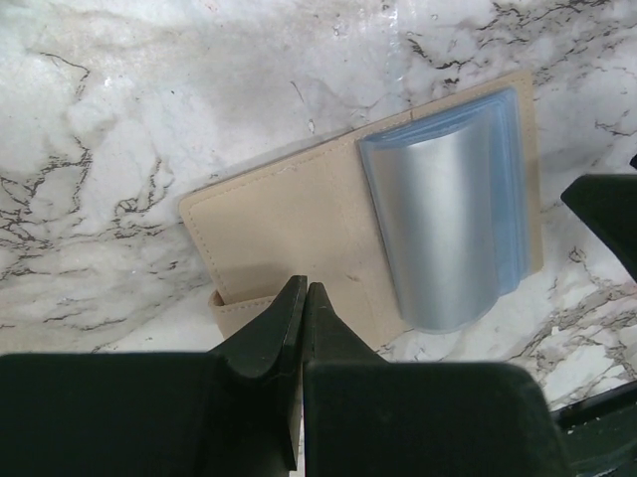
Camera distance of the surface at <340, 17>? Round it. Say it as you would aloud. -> fourteen centimetres
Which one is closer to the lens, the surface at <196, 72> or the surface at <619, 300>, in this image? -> the surface at <196, 72>
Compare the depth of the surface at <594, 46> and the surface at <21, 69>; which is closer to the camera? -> the surface at <21, 69>
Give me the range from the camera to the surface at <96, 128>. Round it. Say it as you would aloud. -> fourteen centimetres
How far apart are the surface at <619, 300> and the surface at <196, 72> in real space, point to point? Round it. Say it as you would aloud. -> twenty-eight centimetres
